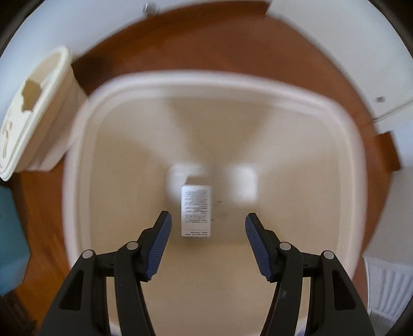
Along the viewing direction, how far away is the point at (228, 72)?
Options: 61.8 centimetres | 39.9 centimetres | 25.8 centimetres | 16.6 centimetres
39.9 centimetres

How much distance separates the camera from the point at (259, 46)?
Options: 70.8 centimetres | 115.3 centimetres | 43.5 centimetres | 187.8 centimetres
43.5 centimetres

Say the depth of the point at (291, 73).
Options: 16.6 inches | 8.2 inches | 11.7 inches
16.6 inches

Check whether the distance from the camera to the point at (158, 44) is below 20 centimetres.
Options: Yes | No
No

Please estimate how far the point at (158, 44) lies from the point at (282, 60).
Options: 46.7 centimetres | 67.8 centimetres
46.7 centimetres

